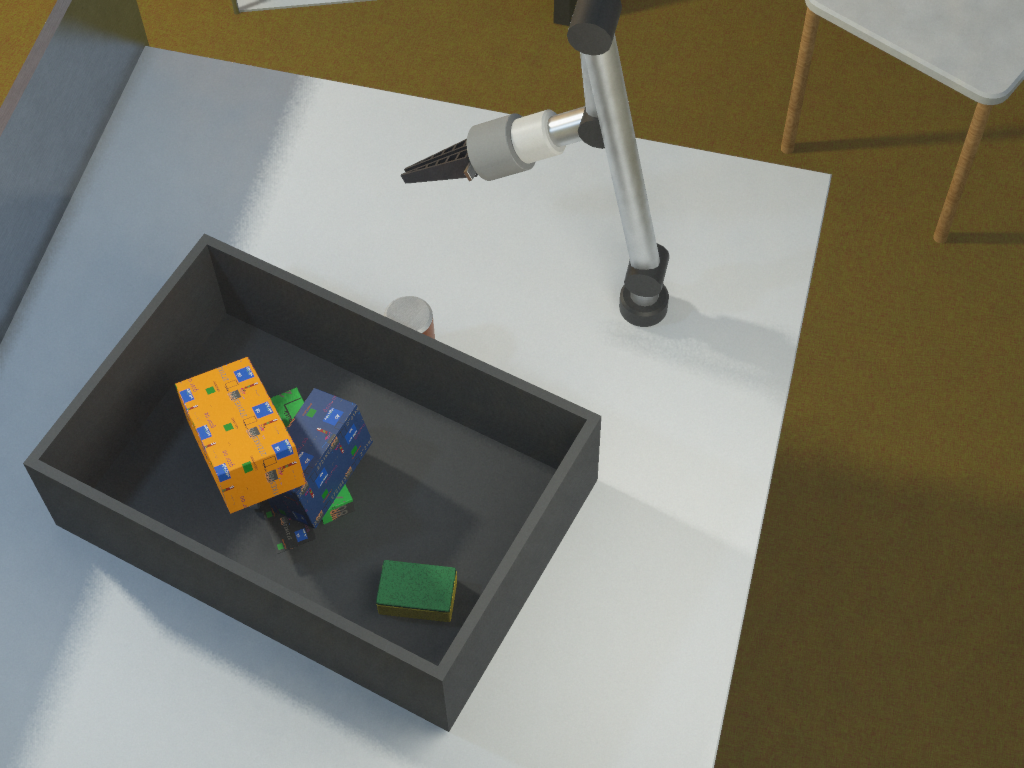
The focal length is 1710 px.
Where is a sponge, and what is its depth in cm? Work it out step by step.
Location: (416, 591)
Edges: (379, 586), (454, 595)
Apparent size = √((454 − 379)² + (595 − 586)²) = 76 px
True size ≈ 9.5 cm
Depth = focal length × true size ÷ apparent size = 1710 × 9.5 ÷ 76 = 213.8 cm
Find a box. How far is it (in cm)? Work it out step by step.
Location: (323, 455)
Edges: (278, 512), (351, 402)
Apparent size = √((351 − 278)² + (512 − 402)²) = 132 px
True size ≈ 17.1 cm
Depth = focal length × true size ÷ apparent size = 1710 × 17.1 ÷ 132 = 221.5 cm
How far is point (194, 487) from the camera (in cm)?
228.4
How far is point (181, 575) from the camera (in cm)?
215.2
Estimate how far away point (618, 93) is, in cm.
203.5
